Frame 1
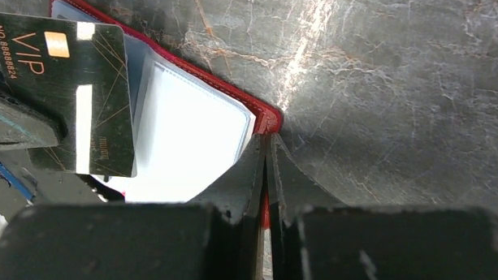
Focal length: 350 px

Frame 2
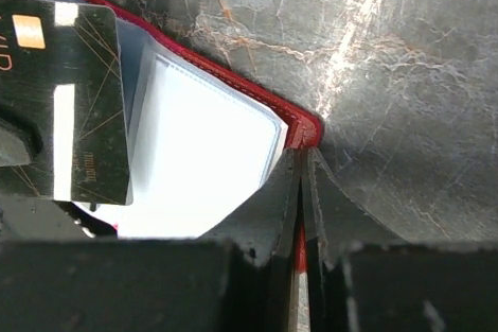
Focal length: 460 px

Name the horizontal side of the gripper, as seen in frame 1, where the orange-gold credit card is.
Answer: Left
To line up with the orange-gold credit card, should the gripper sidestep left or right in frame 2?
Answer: Left
